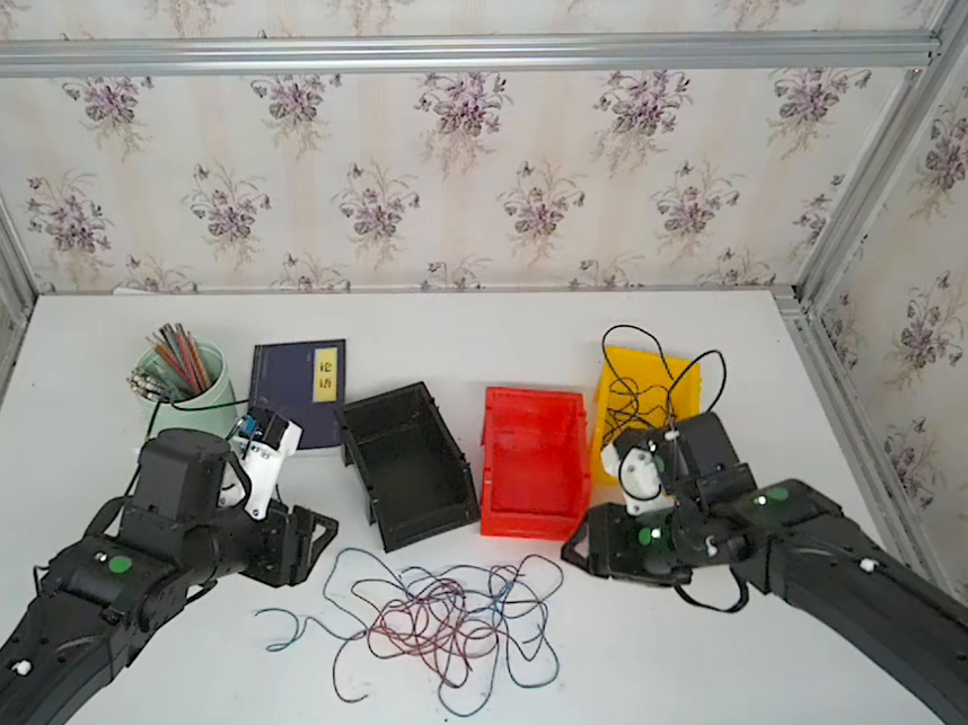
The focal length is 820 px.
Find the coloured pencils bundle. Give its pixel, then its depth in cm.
(173, 364), 97.3 cm
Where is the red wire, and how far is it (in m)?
(451, 630), 0.892 m
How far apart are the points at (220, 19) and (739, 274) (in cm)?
84.0
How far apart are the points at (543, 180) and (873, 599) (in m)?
0.747
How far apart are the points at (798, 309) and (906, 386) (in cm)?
21.5
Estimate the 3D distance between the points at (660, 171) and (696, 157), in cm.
5.2
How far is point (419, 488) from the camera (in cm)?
112.1
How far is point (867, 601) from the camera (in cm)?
52.9
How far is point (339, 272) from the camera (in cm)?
124.9
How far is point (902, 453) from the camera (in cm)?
108.4
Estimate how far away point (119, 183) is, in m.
1.133
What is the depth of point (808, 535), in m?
0.580
